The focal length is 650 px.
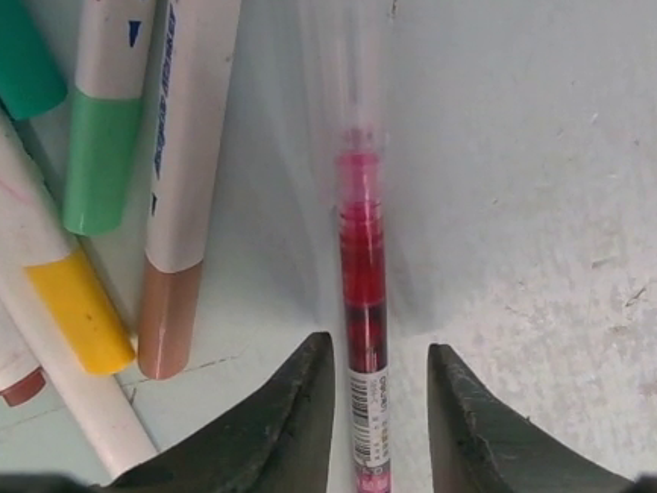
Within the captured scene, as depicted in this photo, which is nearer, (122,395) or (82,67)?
(82,67)

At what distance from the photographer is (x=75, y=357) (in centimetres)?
15.8

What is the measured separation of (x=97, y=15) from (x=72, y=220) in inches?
1.67

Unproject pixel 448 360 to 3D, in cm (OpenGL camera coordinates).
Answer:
(2.3, -2.2, -12.4)

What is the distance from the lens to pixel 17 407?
0.178 metres

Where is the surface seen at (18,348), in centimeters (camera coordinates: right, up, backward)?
(-7.4, -2.5, -16.1)

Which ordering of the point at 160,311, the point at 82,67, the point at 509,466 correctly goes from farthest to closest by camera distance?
the point at 160,311 → the point at 82,67 → the point at 509,466

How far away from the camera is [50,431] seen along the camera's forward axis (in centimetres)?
18.1

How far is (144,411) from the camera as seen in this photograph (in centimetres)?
17.5

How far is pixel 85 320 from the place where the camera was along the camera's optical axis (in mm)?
150

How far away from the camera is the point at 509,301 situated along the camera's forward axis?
151mm

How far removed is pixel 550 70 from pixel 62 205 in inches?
4.13

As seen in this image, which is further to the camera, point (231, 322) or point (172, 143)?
point (231, 322)

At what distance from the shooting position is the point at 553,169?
0.136 metres

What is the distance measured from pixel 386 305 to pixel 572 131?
5.5 cm

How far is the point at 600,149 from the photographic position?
0.438 ft

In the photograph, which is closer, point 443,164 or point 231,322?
point 443,164

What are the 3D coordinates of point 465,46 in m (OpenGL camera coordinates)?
(0.027, 0.039, -0.127)

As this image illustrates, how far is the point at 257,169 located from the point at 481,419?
2.94 inches

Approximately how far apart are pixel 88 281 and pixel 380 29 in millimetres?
83

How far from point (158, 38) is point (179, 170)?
1.00 inches

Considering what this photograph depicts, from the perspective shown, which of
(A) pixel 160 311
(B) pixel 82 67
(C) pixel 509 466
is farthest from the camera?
(A) pixel 160 311

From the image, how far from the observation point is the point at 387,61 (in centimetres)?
13.0
